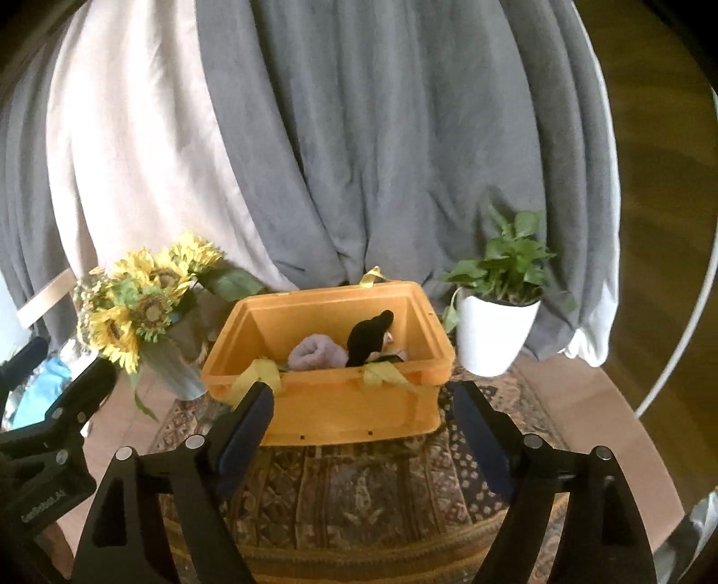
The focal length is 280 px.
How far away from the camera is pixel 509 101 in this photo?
281mm

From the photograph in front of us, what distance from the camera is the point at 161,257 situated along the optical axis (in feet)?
1.10

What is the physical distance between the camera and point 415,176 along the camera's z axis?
0.38 meters

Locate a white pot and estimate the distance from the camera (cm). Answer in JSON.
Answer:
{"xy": [494, 324], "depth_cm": 36.9}

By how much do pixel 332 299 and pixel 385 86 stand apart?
33.4 cm

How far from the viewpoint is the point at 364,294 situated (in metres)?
0.43

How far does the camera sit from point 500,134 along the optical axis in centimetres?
32.1

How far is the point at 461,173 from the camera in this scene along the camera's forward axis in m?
0.41

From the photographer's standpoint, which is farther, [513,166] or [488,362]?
[488,362]

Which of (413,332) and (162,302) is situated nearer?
(162,302)

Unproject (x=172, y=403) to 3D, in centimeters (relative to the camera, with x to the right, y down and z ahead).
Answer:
(-35.7, 17.8, 40.7)

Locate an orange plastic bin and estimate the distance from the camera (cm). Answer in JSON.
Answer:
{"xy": [350, 409], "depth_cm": 32.2}

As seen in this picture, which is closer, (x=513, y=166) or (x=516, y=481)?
(x=516, y=481)

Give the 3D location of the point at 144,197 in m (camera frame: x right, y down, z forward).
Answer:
(-0.415, -0.209, 0.370)

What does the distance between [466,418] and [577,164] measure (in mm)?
403

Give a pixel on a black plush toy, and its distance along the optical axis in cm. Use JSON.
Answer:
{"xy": [368, 337], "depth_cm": 38.8}

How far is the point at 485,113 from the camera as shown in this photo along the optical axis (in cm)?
31.3

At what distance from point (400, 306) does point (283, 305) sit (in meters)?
0.19

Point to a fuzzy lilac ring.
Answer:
[317,353]

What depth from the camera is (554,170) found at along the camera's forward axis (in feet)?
1.02

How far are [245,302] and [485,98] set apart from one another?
499mm
